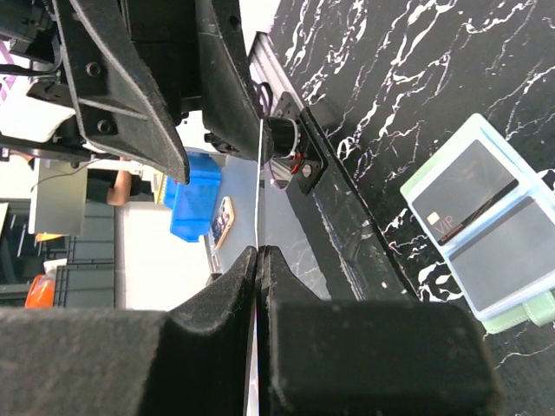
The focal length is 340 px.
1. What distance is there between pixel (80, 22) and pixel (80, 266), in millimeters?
Best guess: 2457mm.
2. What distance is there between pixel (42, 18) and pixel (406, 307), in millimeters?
Best guess: 276mm.
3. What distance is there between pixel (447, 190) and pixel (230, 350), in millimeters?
Best guess: 293mm.
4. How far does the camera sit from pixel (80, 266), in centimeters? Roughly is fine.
224cm, roughly.
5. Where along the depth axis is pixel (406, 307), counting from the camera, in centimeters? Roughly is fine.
3cm or so.
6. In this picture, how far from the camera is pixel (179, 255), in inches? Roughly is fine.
It's 101in away.
